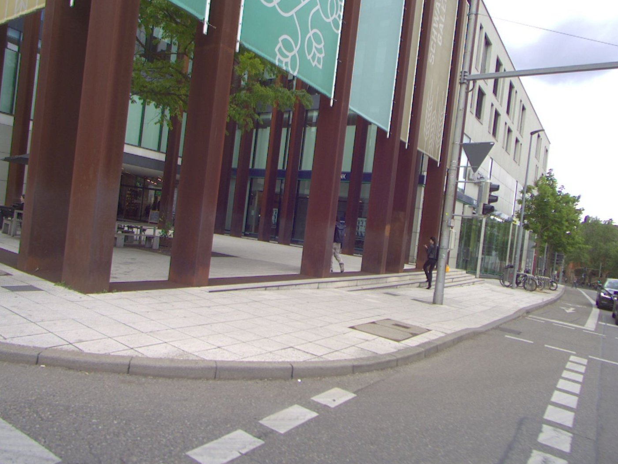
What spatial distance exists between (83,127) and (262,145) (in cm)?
2421

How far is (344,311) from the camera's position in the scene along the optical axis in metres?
7.96

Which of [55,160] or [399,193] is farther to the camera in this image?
[399,193]

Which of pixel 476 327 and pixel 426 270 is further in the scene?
pixel 426 270

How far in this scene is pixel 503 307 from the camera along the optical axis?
12.9 meters

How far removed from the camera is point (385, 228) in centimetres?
1463

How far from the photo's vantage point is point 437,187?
1901 centimetres

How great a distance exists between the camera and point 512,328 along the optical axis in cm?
962

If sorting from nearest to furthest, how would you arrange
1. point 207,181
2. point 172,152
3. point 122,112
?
point 122,112 → point 207,181 → point 172,152

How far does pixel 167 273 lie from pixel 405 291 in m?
7.04

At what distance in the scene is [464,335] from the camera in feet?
24.4

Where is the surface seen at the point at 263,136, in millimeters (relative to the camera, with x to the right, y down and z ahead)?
(-3150, -6422, 30449)

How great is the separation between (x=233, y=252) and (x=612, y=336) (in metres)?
12.6

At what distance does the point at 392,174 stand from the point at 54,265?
33.8ft

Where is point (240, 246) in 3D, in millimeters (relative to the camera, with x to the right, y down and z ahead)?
(-3271, 655, 21021)

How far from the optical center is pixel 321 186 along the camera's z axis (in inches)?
468

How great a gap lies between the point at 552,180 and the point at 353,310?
23.2 meters

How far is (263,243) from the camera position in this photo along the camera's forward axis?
2515cm

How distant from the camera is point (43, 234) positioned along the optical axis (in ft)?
25.3

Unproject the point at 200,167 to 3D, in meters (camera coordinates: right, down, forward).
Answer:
(-2.01, -1.15, 8.12)

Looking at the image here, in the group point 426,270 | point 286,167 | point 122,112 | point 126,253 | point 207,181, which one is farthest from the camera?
point 286,167

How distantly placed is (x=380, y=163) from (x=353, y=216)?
28.0 ft

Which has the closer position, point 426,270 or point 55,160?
point 55,160
